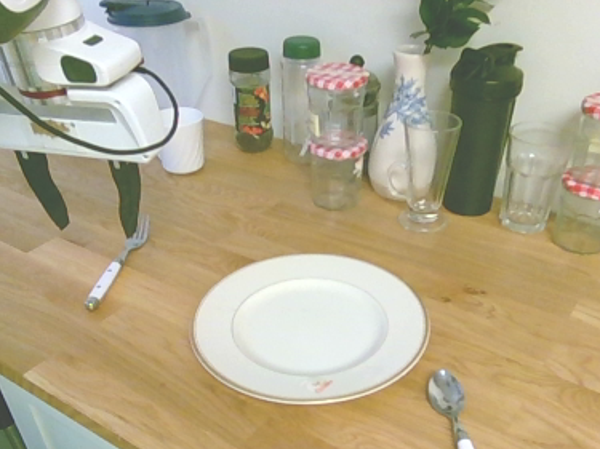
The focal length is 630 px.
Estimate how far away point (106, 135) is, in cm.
59.4
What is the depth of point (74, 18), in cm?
55.5
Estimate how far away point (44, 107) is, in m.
0.60
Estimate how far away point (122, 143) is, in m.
0.59
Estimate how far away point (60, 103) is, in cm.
59.1
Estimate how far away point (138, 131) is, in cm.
57.8
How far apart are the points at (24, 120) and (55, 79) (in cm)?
8.5
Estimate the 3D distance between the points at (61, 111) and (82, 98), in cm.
3.8
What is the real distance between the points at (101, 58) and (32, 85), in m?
0.07
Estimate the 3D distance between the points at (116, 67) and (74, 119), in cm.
7.9
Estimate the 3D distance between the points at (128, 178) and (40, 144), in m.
0.09
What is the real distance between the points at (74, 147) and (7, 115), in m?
0.07
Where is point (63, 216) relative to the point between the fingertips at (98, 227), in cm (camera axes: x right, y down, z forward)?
-3.9, -1.3, 0.1
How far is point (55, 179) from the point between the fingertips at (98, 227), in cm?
6.6
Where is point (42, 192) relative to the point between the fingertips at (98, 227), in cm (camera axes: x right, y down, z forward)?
-5.2, -3.4, -2.3
